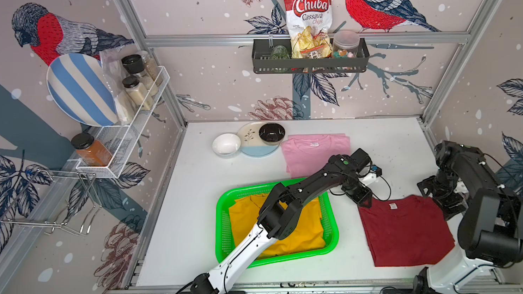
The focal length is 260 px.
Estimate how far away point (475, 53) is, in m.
0.964
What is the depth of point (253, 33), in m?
0.973
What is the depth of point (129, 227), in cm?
88.6
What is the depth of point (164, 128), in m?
1.139
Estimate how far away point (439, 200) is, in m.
0.769
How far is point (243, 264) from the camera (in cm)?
65.1
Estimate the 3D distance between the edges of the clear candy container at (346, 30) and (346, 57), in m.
0.092
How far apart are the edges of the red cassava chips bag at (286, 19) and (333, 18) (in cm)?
17.0
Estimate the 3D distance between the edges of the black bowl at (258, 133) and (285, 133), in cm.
11.9
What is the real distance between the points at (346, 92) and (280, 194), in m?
0.724
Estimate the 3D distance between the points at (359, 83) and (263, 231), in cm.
80.5
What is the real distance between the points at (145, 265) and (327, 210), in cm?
61.7
